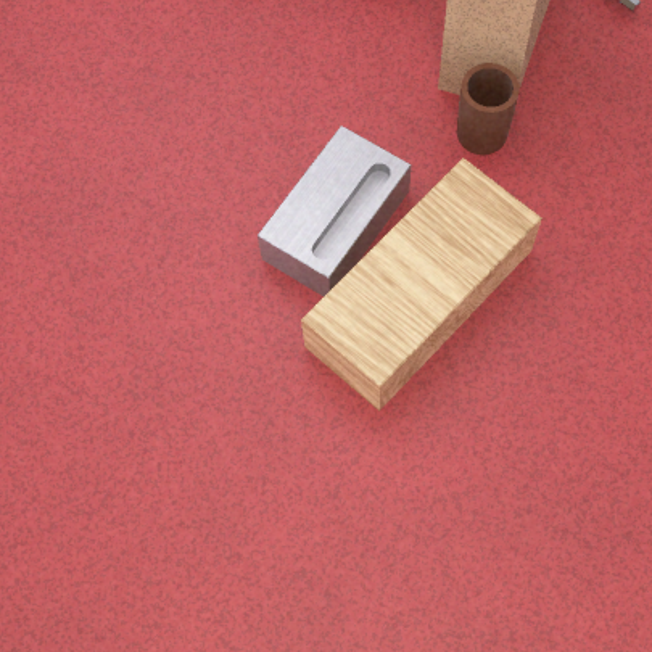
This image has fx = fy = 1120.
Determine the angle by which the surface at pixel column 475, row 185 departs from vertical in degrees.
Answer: 90°.
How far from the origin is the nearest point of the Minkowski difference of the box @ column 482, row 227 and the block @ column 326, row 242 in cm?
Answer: 0.8cm.
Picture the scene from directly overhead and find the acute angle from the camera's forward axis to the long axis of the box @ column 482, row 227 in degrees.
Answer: 47°.
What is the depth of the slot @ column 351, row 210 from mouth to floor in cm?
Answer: 0.8cm.
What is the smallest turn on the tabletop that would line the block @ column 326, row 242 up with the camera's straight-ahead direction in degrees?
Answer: 38°.
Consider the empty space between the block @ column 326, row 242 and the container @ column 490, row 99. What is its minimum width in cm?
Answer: 4.2cm.
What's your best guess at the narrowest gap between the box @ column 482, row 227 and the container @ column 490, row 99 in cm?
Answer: 2.7cm.
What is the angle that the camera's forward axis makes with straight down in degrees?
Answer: 22°.
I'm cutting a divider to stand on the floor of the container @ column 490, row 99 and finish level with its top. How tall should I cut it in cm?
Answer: 3.8cm.
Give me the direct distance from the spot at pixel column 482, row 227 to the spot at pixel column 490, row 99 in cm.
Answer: 9.7cm.
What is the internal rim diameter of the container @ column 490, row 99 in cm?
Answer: 2.5cm.
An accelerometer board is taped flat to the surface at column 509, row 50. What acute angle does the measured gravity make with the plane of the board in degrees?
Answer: 0°.
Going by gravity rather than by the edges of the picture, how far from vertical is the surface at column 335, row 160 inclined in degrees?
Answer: 90°.
